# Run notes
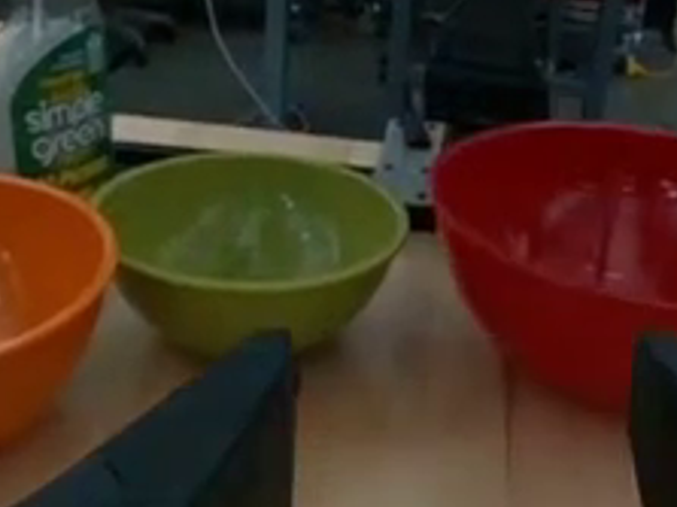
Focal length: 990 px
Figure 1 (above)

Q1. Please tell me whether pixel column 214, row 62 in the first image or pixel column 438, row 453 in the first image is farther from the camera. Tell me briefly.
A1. Looks like pixel column 214, row 62 in the first image.

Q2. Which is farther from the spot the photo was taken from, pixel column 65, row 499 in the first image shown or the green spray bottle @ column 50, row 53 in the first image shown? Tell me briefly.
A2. The green spray bottle @ column 50, row 53 in the first image shown is more distant.

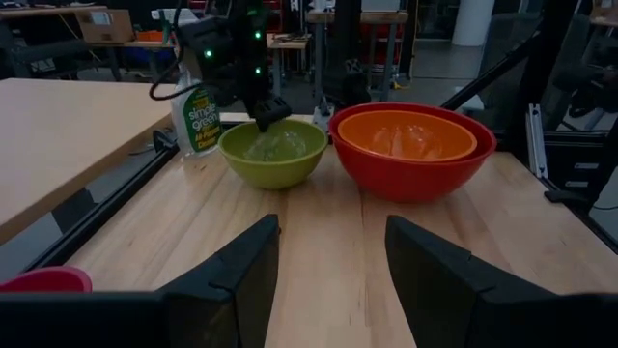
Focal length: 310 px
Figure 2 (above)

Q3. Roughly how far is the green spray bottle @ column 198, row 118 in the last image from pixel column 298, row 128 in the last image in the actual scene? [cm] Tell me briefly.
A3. That's roughly 20.4 cm.

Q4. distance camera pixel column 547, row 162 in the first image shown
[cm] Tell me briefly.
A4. 65.5 cm, roughly.

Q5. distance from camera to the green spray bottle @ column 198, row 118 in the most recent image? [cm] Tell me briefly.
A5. It's about 62.3 cm away.

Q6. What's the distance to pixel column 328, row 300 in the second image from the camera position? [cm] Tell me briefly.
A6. Maybe 35.4 cm.

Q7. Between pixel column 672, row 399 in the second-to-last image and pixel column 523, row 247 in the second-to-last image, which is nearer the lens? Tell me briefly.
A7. Pixel column 672, row 399 in the second-to-last image is nearer.

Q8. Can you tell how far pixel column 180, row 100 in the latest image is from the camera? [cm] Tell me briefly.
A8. Roughly 59.3 cm.

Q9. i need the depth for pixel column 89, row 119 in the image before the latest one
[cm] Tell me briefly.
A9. Depth: 70.7 cm.

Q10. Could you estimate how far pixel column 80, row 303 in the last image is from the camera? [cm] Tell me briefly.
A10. The depth is 3.4 cm.

